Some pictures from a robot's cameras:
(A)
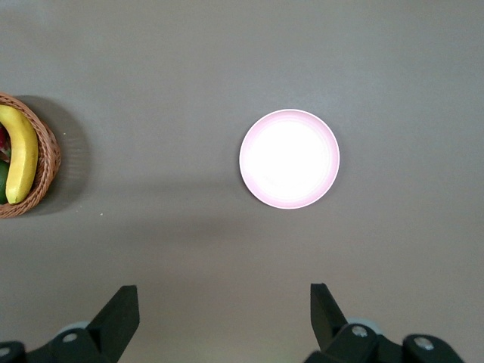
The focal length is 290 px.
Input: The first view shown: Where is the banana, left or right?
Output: left
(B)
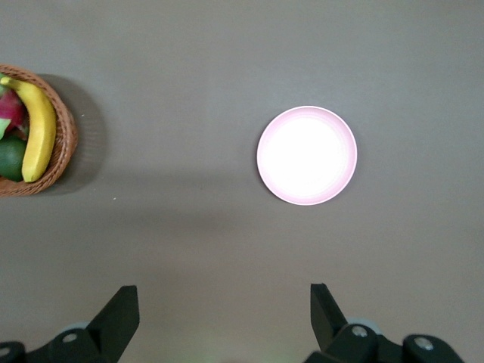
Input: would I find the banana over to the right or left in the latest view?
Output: left
